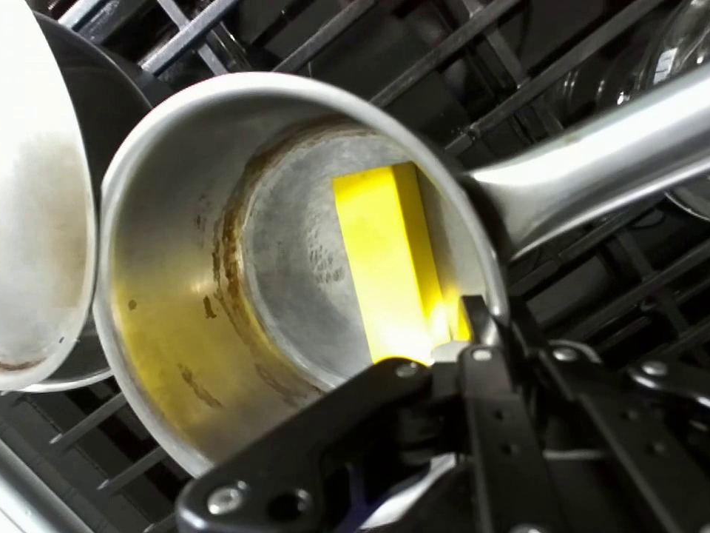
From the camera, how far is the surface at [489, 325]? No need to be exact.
~14 centimetres
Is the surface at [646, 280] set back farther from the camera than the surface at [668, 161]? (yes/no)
Yes
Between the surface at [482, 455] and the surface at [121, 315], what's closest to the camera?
The surface at [482, 455]
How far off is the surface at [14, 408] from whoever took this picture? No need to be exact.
~43 centimetres
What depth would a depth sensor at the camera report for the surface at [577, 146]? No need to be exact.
~16 centimetres
